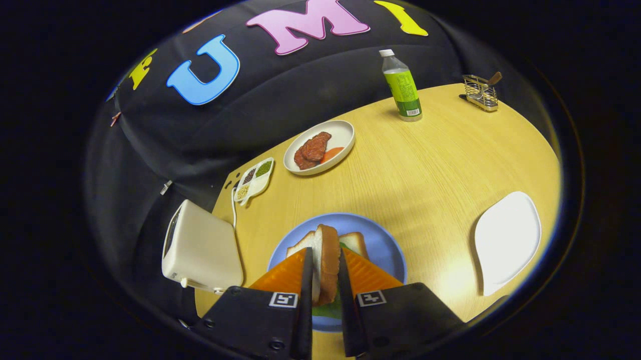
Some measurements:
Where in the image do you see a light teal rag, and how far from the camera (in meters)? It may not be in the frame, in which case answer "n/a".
n/a
Can you see a blue plate? (yes/no)
yes
If I'm looking through this camera, how far away is the point at (317, 206)?
approx. 0.31m
Give a pixel on a bread slice, and its distance along the optical axis in meters. It may not be in the frame, in which case answer "n/a".
(326, 260), 0.11m
